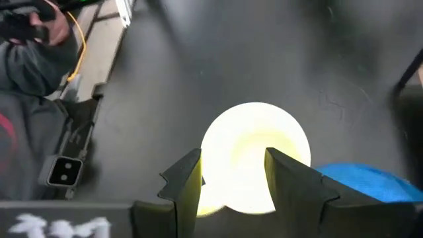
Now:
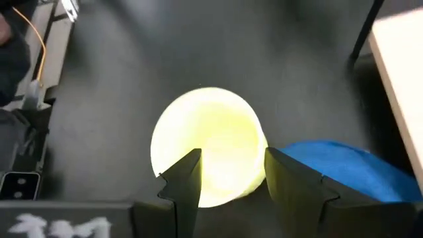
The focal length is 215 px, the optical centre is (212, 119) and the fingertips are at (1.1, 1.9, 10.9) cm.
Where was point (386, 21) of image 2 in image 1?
out of view
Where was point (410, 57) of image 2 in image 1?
out of view
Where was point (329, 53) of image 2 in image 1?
[373, 81]
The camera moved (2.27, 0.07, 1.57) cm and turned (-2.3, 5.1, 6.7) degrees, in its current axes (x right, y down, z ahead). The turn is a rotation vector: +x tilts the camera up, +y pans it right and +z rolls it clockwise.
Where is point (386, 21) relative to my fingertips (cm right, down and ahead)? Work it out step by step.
Same point in image 1: out of view, so can't triangulate
Depth ≈ 17.7 cm
Right of the camera ≈ 14.5 cm
Down from the camera ≈ -8.2 cm
From the fingertips = (right, down, depth) - fingertips = (14.5, -8.2, 17.7) - (1.1, 1.9, 10.9) = (13.4, -10.1, 6.8) cm
Would the fingertips close on that exact spot? no
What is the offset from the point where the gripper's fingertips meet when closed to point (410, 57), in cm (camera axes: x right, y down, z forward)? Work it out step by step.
Same point in image 1: out of view, so can't triangulate
Depth ≈ 16.5 cm
Right of the camera ≈ 15.4 cm
Down from the camera ≈ -4.9 cm
From the fingertips = (right, down, depth) - fingertips = (15.4, -4.9, 16.5) - (1.1, 1.9, 10.9) = (14.3, -6.8, 5.6) cm
Would the fingertips close on that exact spot? no
